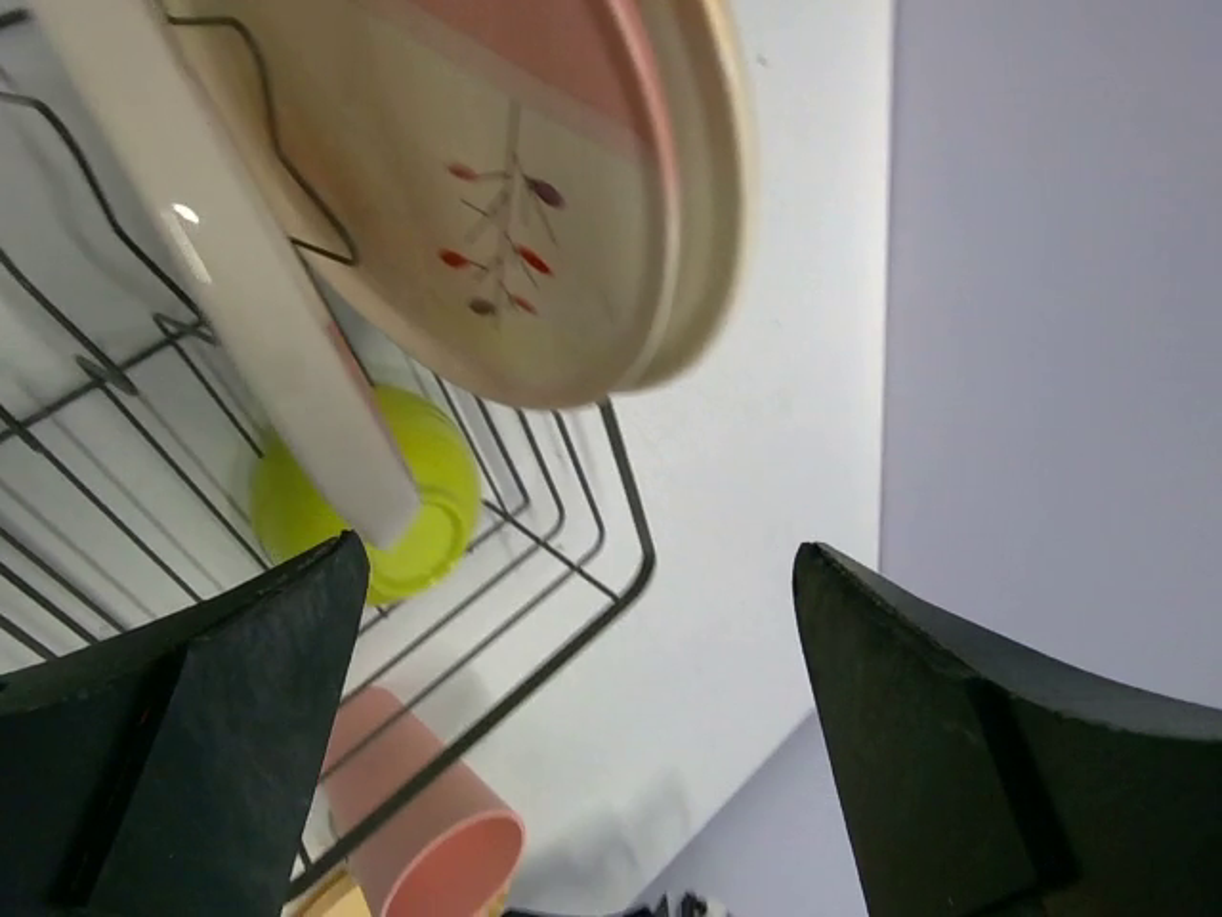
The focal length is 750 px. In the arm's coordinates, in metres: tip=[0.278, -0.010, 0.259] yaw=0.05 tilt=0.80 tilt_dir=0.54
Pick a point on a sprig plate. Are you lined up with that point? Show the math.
Sprig plate: pixel (516, 209)
Spot straight below the gripper: (197, 276)
Gap right in the picture ≈ 0.056 m
Gap up in the picture ≈ 0.043 m
Picture right, in the arm's axes = (cos(yaw), sin(yaw)) = (cos(0.05), sin(0.05)) = (0.999, 0.050)
Picture up, in the arm's axes = (-sin(yaw), cos(yaw)) = (-0.050, 0.999)
Move = gap right × picture right + gap up × picture up = 0.056 × (0.999, 0.050) + 0.043 × (-0.050, 0.999) = (0.054, 0.046) m
New position = tip + move = (0.278, -0.010) + (0.054, 0.046) = (0.332, 0.036) m
Distance to move = √(0.054² + 0.046²) = 0.071 m
Lined up (within 0.02 m)? 0.071 ≥ 0.02, so no
